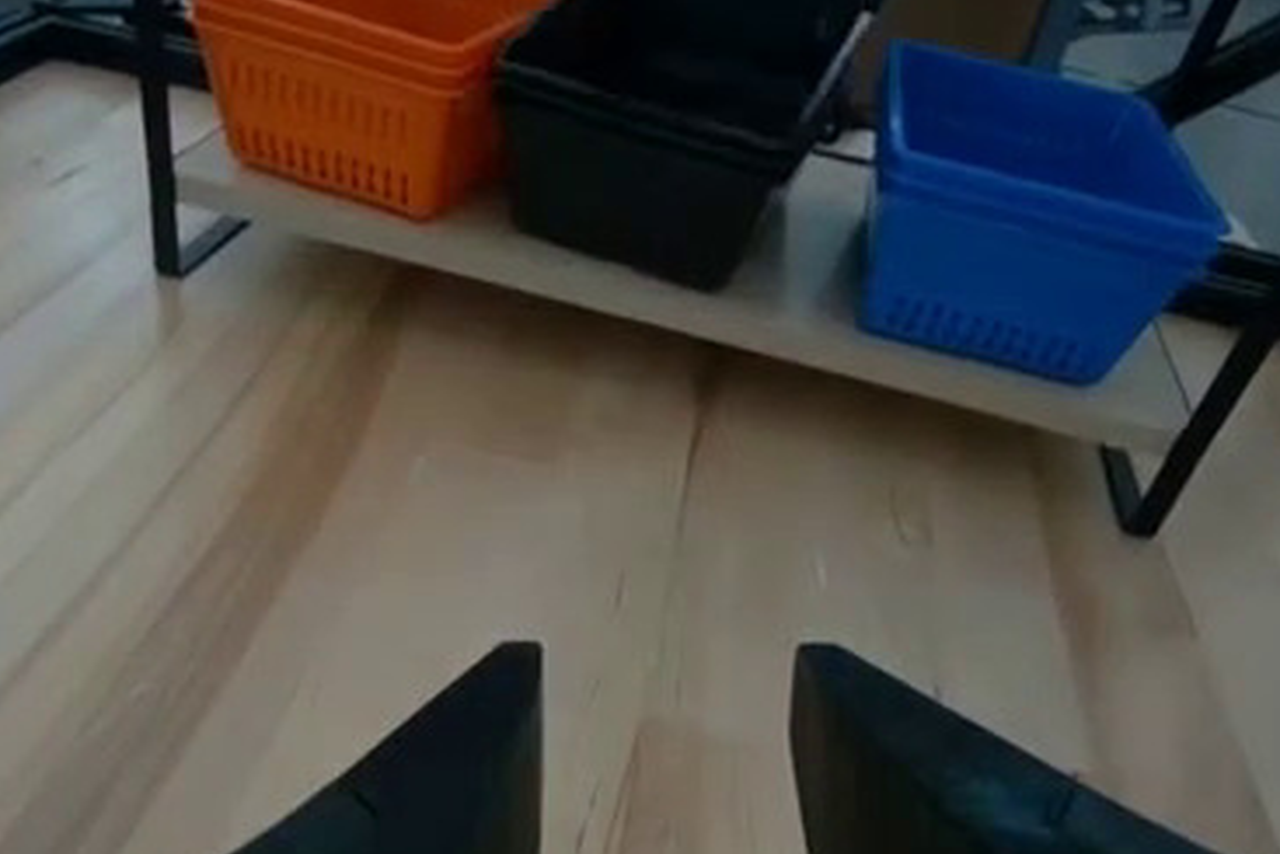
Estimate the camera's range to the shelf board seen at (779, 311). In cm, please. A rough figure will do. 43 centimeters
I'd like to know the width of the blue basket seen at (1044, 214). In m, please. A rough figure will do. 0.11 meters
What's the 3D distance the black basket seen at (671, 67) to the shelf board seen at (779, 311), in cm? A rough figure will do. 19 centimeters
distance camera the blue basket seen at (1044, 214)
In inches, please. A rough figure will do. 15 inches
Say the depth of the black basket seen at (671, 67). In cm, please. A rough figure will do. 55 centimeters
